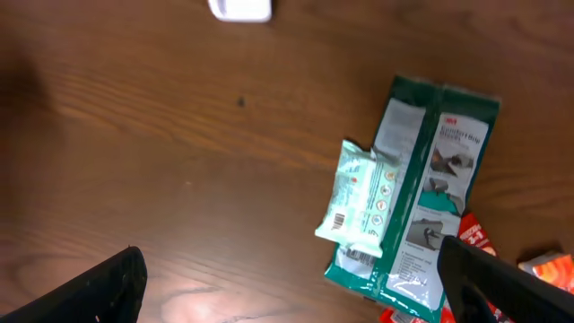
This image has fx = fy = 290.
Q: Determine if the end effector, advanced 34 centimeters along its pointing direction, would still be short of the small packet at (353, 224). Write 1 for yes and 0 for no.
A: 0
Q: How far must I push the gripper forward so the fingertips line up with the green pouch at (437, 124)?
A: The green pouch at (437, 124) is 11.8 inches ahead.
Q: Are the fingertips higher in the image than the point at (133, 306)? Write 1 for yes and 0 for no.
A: 1.
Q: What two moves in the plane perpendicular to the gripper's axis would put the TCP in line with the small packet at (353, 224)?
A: It's 3.3 inches to the right and 6.0 inches down.
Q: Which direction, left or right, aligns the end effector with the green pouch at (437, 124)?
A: Hmm, right.
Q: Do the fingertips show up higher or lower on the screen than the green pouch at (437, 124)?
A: In the image, the fingertips appear lower than the green pouch at (437, 124).
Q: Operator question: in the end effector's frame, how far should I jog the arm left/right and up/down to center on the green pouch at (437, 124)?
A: The in-plane displacement from the gripper axis to the green pouch at (437, 124) amounts to 7.9 inches to the right and 1.8 inches down.
